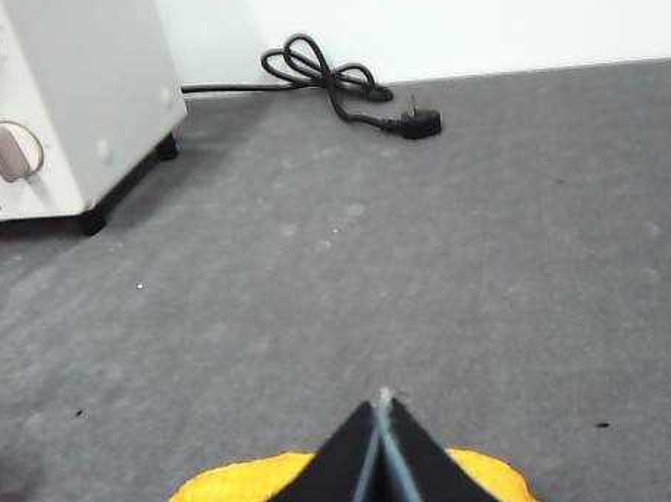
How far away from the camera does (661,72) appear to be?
25.66 inches

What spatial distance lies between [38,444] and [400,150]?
368mm

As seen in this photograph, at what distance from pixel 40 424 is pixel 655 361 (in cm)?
29.7

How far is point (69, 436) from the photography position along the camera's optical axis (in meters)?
0.32

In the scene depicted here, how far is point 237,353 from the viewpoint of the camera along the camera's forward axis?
35.8cm

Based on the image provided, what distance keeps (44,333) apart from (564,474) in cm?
30.4

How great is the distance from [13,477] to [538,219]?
0.33 meters

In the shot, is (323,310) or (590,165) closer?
(323,310)

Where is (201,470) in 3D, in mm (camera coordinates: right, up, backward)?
(-58, -95, -288)

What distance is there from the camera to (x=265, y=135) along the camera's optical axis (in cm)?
65.7

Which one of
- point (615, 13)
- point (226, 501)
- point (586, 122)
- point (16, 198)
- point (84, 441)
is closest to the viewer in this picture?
point (226, 501)

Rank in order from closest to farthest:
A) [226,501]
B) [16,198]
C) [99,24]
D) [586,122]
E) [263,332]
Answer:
[226,501] → [263,332] → [16,198] → [99,24] → [586,122]

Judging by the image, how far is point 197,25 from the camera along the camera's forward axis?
2.463ft

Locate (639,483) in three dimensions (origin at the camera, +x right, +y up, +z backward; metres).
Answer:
(0.117, -0.090, -0.244)

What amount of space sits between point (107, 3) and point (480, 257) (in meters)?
0.34

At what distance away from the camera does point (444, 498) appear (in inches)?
3.46

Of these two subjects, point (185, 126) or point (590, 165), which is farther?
point (185, 126)

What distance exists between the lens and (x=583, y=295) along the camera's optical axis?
35.3 centimetres

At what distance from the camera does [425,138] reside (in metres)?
0.59

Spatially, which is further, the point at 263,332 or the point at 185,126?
the point at 185,126

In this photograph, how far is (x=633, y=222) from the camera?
16.21 inches

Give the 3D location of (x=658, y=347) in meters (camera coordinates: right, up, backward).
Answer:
(0.155, -0.046, -0.308)

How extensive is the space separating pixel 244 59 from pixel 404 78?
0.18 metres
